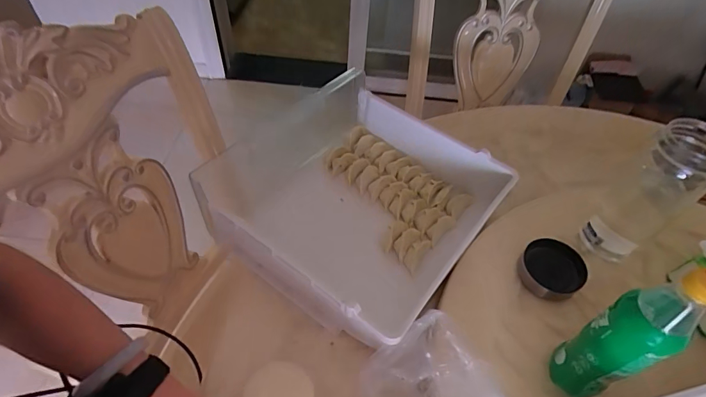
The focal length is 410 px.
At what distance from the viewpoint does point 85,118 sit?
22.25 inches

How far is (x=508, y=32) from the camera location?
3.536 ft

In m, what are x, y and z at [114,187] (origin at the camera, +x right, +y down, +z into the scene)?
(-0.370, -0.016, 0.630)

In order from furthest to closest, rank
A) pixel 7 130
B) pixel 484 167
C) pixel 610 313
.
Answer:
pixel 484 167 → pixel 7 130 → pixel 610 313

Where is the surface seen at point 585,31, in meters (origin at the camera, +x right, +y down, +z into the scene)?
(0.573, -0.412, 1.002)

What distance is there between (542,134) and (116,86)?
78.8cm

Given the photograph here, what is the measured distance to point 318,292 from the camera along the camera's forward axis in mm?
507

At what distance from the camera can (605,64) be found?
1726 millimetres

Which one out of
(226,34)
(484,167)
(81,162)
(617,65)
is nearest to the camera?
(81,162)

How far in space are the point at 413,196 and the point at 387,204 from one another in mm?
49

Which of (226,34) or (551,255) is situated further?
(226,34)

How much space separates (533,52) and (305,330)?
3.069 ft

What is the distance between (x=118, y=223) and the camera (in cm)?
64.4

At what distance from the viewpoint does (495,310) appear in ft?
1.834

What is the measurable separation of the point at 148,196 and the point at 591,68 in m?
1.815

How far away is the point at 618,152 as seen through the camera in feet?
2.632

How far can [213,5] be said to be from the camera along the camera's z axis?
1860mm

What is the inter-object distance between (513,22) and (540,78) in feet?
0.598

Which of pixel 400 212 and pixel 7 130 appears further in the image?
pixel 400 212

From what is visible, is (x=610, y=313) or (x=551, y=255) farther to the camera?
(x=551, y=255)

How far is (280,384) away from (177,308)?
1.460 feet

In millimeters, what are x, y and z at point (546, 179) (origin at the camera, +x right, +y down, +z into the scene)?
(375, -37, 788)

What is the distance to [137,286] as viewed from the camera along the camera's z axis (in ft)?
2.323
